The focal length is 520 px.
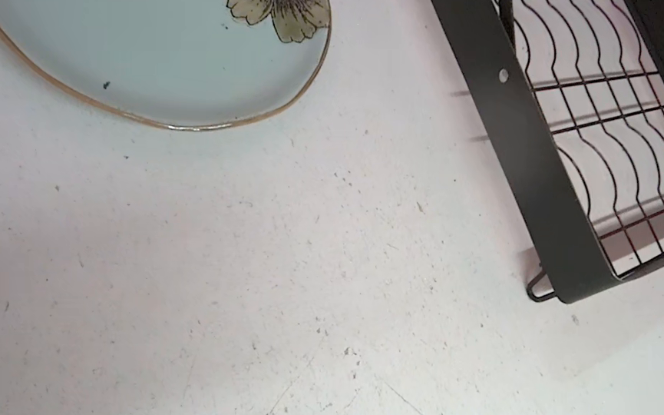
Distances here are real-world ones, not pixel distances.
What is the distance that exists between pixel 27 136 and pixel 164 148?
6.2 cm

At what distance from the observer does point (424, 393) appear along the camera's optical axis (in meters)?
0.303

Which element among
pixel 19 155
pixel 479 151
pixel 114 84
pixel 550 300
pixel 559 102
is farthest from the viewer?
pixel 559 102

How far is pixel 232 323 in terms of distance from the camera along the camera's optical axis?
0.924 ft

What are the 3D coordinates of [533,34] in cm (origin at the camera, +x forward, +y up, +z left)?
(45.2, 14.2, -18.2)

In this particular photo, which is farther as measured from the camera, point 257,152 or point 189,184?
point 257,152

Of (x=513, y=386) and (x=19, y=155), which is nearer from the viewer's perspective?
(x=19, y=155)

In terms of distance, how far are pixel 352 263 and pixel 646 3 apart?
430mm

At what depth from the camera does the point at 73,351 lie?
253mm

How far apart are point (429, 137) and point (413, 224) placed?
0.072m

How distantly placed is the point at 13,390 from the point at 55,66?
15.6 cm

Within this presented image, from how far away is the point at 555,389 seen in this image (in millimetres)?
339

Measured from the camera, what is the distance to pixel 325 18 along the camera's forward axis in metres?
0.363

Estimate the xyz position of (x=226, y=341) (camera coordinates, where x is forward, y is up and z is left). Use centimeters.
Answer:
(27.7, -6.7, 5.3)

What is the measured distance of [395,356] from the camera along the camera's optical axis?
12.05 inches

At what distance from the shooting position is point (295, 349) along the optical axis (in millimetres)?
287

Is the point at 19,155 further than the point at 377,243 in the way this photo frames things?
No

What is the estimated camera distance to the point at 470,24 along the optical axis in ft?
1.220

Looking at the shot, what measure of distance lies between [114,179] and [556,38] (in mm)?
385

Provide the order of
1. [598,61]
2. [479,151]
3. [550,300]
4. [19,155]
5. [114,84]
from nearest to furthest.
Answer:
1. [19,155]
2. [114,84]
3. [550,300]
4. [479,151]
5. [598,61]

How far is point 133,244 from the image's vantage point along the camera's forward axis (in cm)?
28.2

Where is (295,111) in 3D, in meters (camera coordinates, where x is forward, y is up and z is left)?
(0.351, 0.057, 0.020)

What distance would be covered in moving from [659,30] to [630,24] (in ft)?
0.096
